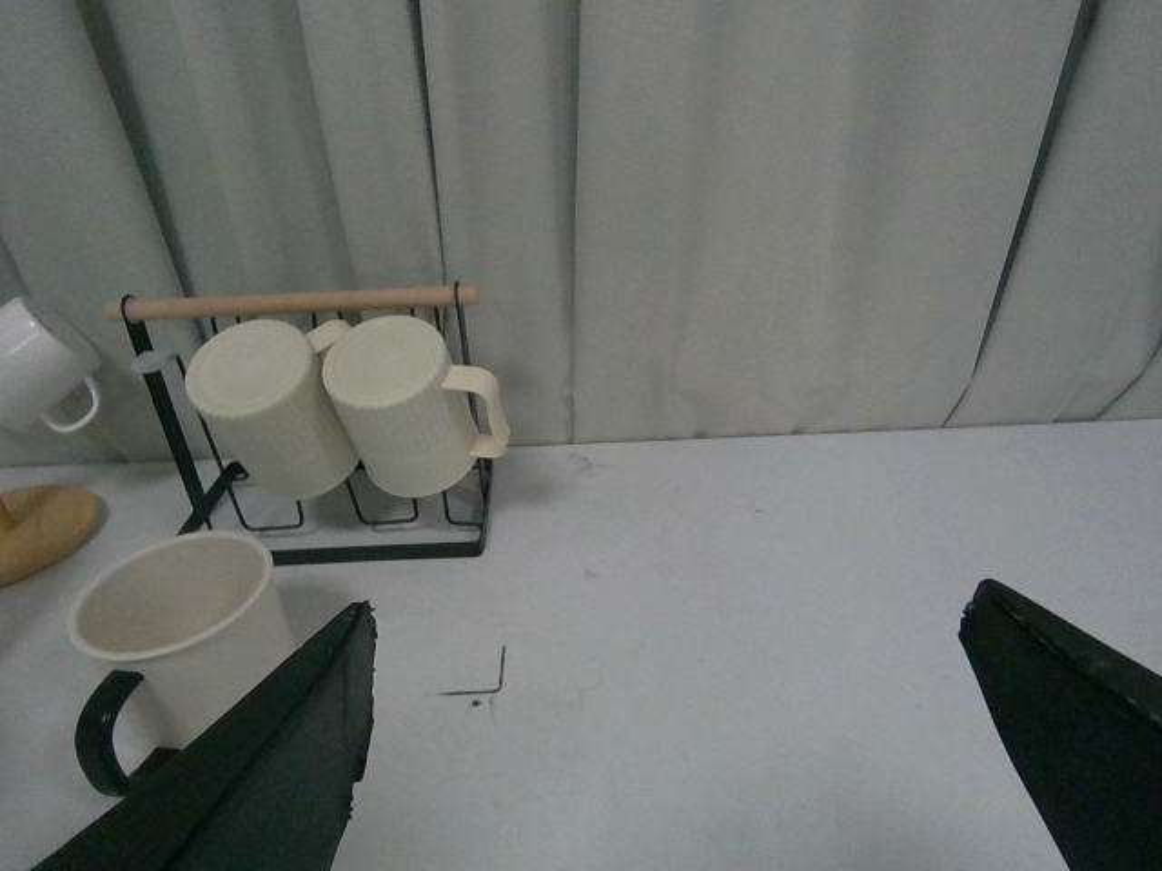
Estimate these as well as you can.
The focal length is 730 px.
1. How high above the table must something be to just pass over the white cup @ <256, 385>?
Its top is 17.2 centimeters up.
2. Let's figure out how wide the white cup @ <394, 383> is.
Maybe 8.8 centimeters.
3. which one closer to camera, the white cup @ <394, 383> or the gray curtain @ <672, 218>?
The white cup.
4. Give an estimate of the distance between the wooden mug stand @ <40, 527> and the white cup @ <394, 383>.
I'd say 35.2 centimeters.
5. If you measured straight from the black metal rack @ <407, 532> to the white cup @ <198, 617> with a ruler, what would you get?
Looks like 15.7 centimeters.
